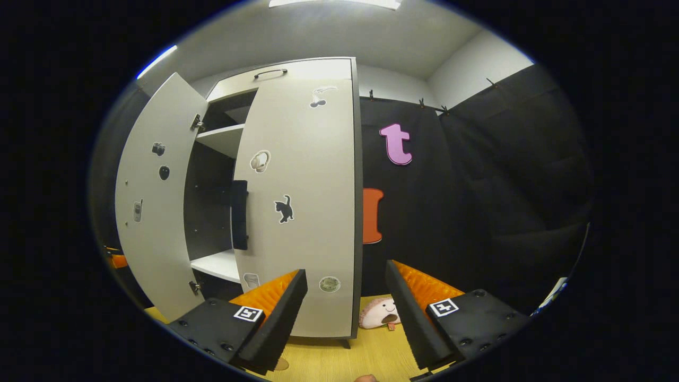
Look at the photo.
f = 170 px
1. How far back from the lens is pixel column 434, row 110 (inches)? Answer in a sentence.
Pixel column 434, row 110 has a depth from the camera of 38 inches.
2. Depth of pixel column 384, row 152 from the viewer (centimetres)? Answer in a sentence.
From the viewpoint of this photo, pixel column 384, row 152 is 87 centimetres away.
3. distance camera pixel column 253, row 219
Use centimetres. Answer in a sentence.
The range from the camera to pixel column 253, row 219 is 31 centimetres.
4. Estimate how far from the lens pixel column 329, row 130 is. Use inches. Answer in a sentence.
The distance between the lens and pixel column 329, row 130 is 13 inches.
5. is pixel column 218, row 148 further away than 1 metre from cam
No.
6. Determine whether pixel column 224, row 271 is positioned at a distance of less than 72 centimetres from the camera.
Yes.
